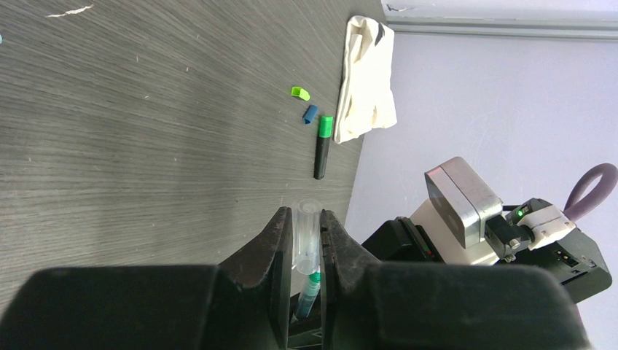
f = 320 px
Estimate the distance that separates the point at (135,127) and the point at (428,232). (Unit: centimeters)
21.2 cm.
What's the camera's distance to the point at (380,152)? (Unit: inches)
31.6 in.
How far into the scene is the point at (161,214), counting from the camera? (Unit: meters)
0.247 m.
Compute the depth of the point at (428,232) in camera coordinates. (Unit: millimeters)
217 mm.
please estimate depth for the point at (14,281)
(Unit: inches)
6.5 in.
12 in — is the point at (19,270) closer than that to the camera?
Yep.
